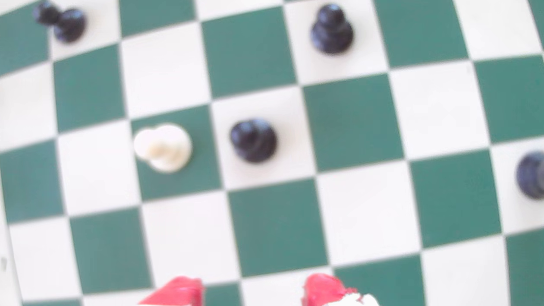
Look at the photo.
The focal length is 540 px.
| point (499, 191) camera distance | 19.9 centimeters |
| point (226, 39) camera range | 21.2 centimeters |
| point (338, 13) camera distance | 18.0 centimeters |
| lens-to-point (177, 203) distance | 21.2 centimeters |
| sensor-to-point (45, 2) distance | 19.4 centimeters |
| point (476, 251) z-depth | 20.0 centimeters |
